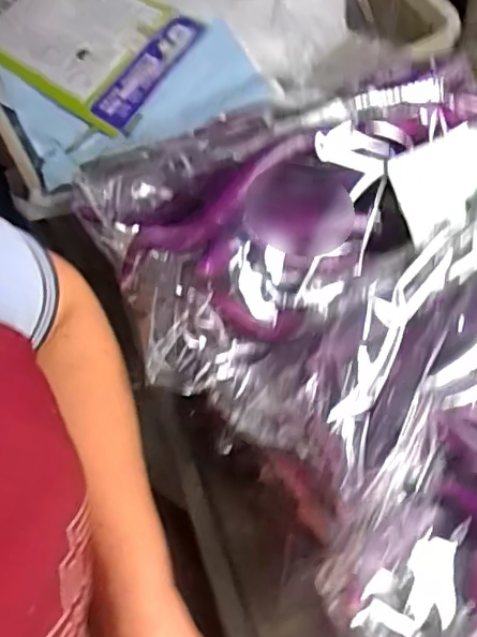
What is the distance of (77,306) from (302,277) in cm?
14.9

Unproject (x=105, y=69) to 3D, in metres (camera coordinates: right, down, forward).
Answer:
(-0.179, -0.332, 0.910)

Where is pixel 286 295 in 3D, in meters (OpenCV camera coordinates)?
(0.033, -0.015, 0.447)

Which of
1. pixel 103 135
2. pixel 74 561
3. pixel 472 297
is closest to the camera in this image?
pixel 74 561

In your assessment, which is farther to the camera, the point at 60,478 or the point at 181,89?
the point at 181,89

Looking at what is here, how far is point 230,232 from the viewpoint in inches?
16.31

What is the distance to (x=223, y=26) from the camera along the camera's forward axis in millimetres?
942

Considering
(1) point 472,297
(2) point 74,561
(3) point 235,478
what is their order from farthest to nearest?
(3) point 235,478 → (1) point 472,297 → (2) point 74,561

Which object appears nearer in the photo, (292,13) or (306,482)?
(306,482)

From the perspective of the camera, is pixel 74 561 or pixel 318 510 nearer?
pixel 74 561

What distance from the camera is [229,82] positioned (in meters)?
0.881

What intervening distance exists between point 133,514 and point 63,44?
76.8cm

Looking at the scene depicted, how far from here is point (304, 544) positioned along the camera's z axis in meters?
0.477

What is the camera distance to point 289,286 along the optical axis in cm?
44.4

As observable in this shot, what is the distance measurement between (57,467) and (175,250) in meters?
0.176

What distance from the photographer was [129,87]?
0.897m

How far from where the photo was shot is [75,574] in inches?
12.02

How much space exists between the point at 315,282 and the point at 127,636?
0.815ft

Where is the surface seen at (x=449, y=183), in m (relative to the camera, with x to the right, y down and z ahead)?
(0.139, -0.088, 0.440)

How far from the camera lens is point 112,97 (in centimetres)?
89.8

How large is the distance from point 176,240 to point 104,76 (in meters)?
0.567

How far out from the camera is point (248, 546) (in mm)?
549

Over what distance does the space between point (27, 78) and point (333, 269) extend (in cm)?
63.9
